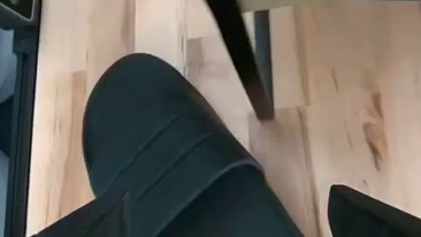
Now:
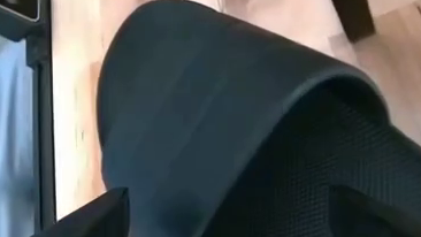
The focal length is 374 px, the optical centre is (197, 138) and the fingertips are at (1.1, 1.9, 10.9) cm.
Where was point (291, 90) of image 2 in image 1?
[221, 168]
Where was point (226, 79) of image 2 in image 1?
[187, 146]
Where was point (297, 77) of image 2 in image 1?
[226, 160]
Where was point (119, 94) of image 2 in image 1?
[103, 130]
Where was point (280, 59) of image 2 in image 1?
[219, 145]
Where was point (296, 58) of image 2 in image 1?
[228, 147]
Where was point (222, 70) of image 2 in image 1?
[186, 139]
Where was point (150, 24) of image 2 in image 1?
[133, 76]
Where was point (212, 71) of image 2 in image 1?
[179, 137]
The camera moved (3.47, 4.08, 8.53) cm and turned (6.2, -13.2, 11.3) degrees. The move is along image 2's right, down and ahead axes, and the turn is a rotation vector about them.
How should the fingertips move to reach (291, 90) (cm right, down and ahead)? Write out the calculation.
Same point in image 1: (221, 168)
Lens distortion: small
Without the rotation = (221, 168) rotated by (-6.2, 13.2, -11.3) degrees = (321, 197)
Shift in y = 197 − 90 = 107 px
Pixels from centre = 197 − 138 = 59 px
Depth = (focal length × move down − pixels from centre × move ahead) / shift = (374 × 4.08 − 59 × 8.53) / 107 = (1525.92 − 503.27) / 107 = 1022.65 / 107 = 9.6 cm
Right of the camera = (x − centre x) × depth / focal length = (291 − 197) × 9.6 / 374 = 2.4 cm
Down from the camera = (y − centre y) × depth / focal length = (90 − 138) × 9.6 / 374 = -1.2 cm
From the fingertips = (right, down, depth) − fingertips = (2.4, -1.2, 9.6) − (1.1, 1.9, 10.9) = (1.3, -3.1, -1.3) cm
Between the fingers? no
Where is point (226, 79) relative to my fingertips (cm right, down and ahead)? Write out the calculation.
Same point in image 1: (187, 146)
Lens distortion: small
Without the rotation = (187, 146) rotated by (-6.2, 13.2, -11.3) degrees = (280, 180)
Shift in y = 180 − 79 = 101 px
Pixels from centre = 180 − 138 = 42 px
Depth = (focal length × move down − pixels from centre × move ahead) / shift = (374 × 4.08 − 42 × 8.53) / 101 = (1525.92 − 358.26) / 101 = 1167.66 / 101 = 11.6 cm
Right of the camera = (x − centre x) × depth / focal length = (226 − 197) × 11.6 / 374 = 0.9 cm
Down from the camera = (y − centre y) × depth / focal length = (79 − 138) × 11.6 / 374 = -1.8 cm
From the fingertips = (right, down, depth) − fingertips = (0.9, -1.8, 11.6) − (1.1, 1.9, 10.9) = (-0.2, -3.7, 0.7) cm
Between the fingers? no
